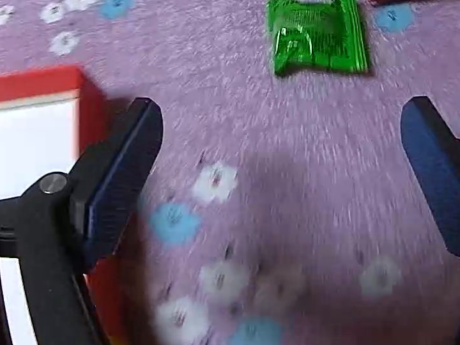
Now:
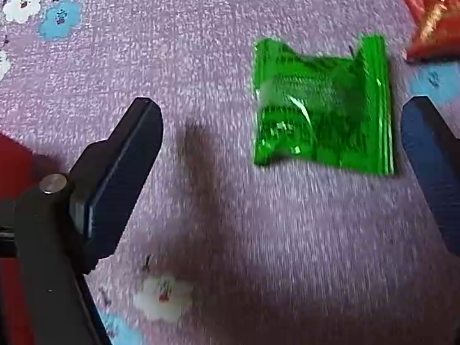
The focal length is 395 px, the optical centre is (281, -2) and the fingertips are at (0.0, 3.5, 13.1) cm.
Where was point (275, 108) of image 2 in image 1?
[284, 32]
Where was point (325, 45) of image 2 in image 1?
out of view
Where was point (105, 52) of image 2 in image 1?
[158, 20]
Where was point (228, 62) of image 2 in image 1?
[249, 15]
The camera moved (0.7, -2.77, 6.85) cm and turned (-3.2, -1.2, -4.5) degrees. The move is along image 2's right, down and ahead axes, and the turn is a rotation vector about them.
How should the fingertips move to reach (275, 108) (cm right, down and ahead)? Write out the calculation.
Match in image 1: (284, 32)
Lens distortion: small
With the camera's turn undone = (284, 32) rotated by (3.2, 1.2, 4.5) degrees = (290, 10)
Shift in y = 10 - 108 = -98 px
Pixels from centre = 10 - (-2) = 12 px
Depth = (focal length * move down - pixels from centre * move ahead) / shift = (395 * (-2.77) - 12 * 6.85) / (-98) = (-1094.15 - 82.2) / (-98) = -1176.35 / (-98) = 12.0 cm
Right of the camera = (x - centre x) * depth / focal length = (275 - 281) * 12.0 / 395 = -0.2 cm
Down from the camera = (y - centre y) * depth / focal length = (108 - (-2)) * 12.0 / 395 = 3.3 cm
From the fingertips = (right, down, depth) - fingertips = (-0.2, 3.3, 12.0) - (0.0, 3.5, 13.1) = (-0.2, -0.2, -1.1) cm
Between the fingers? yes
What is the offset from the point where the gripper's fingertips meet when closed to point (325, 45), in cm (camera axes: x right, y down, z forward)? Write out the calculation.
Match in image 1: out of view, so can't triangulate
Depth by eye: about 14.7 cm
Right of the camera = (x - centre x) * depth / focal length = (325 - 281) * 14.7 / 395 = 1.6 cm
Down from the camera = (y - centre y) * depth / focal length = (45 - (-2)) * 14.7 / 395 = 1.7 cm
From the fingertips = (right, down, depth) - fingertips = (1.6, 1.7, 14.7) - (0.0, 3.5, 13.1) = (1.6, -1.8, 1.6) cm
Between the fingers? no
